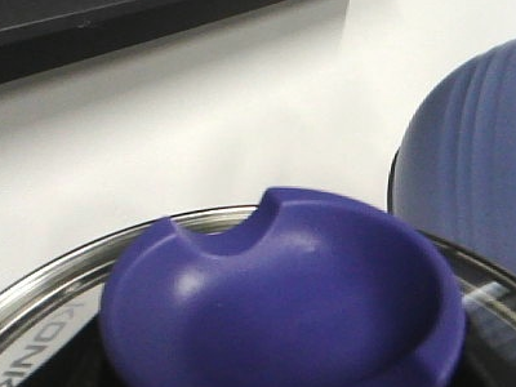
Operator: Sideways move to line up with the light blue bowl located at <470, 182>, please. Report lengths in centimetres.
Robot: 7.4 centimetres to the right
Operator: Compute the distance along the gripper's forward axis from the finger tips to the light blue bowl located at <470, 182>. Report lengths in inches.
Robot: 4.9 inches
